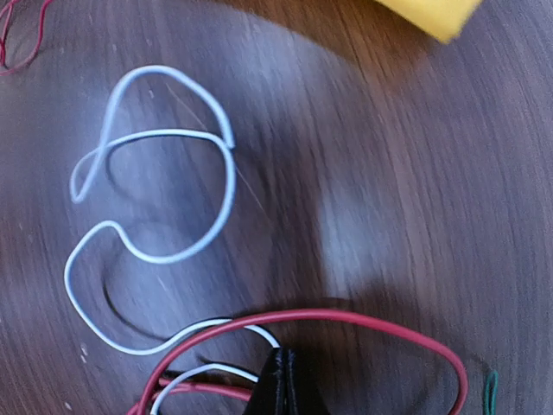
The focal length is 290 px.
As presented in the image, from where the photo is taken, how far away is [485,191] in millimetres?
94

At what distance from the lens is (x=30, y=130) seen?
4.03 inches

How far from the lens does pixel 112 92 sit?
3.98 inches

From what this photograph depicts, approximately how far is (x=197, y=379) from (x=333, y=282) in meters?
0.06

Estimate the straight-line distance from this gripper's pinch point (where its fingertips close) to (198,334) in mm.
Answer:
32

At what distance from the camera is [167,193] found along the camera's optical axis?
9.8cm

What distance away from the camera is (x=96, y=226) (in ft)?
0.32

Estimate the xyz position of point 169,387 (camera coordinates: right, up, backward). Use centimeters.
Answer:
(-4.3, -7.1, -9.3)

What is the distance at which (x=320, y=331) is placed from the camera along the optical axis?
9.4 cm

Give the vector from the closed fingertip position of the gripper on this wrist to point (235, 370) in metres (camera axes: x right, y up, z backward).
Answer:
(-0.018, -0.005, -0.002)

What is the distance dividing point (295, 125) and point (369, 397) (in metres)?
0.10

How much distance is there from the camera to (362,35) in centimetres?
9.8

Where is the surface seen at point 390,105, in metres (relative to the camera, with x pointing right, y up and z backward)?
(0.040, 0.036, -0.096)

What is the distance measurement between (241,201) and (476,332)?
10.5cm

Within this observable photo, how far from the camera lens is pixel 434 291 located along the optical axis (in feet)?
0.30

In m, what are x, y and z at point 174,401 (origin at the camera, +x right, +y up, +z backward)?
(-0.043, -0.079, -0.095)

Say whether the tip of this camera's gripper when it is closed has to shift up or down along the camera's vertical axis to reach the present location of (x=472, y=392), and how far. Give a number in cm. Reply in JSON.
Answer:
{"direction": "down", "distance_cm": 2.7}

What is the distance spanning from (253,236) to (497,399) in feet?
0.45

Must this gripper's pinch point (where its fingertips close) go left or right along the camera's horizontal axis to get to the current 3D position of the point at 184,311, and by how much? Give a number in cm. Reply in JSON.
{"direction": "left", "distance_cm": 3.6}

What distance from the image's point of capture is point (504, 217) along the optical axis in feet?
0.30

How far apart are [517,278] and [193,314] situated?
12.9 centimetres
